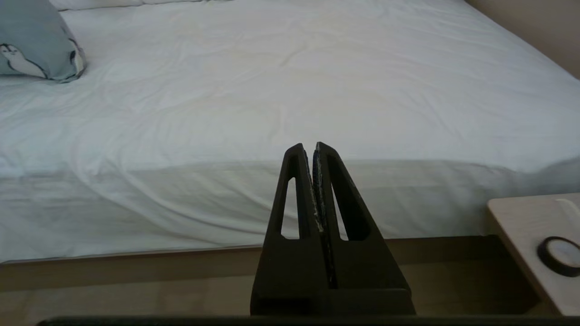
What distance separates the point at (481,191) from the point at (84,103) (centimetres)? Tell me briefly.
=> Estimated: 85.6 cm.
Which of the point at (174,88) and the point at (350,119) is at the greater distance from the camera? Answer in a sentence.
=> I think the point at (174,88).
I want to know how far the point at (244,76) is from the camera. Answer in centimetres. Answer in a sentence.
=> The camera is 72.6 cm from the point at (244,76).
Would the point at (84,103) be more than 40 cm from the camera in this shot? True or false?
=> True
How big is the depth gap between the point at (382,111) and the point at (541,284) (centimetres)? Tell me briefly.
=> 19.2 cm farther.
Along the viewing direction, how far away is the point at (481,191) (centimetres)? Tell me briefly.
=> Roughly 56.3 cm from the viewpoint.
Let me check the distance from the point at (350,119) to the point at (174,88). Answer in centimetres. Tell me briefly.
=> Estimated: 41.8 cm.
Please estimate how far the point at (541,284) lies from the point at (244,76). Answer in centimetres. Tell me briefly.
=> About 68.5 cm apart.
